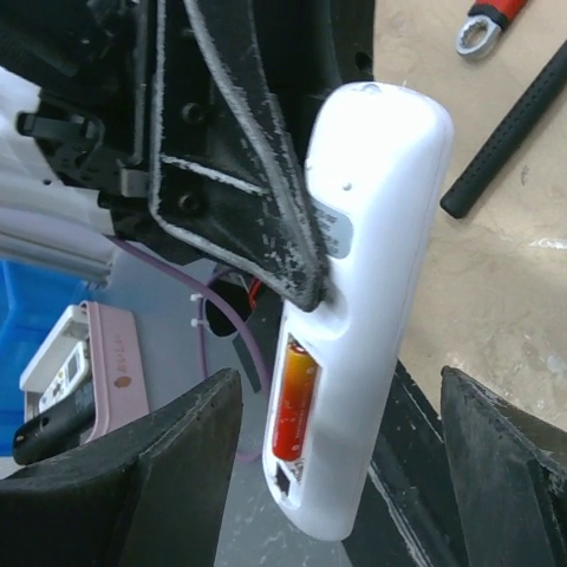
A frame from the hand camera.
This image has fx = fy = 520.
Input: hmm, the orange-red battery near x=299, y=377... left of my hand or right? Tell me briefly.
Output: Left!
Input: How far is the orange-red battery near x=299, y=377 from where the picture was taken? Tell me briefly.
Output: Its depth is about 0.153 meters.
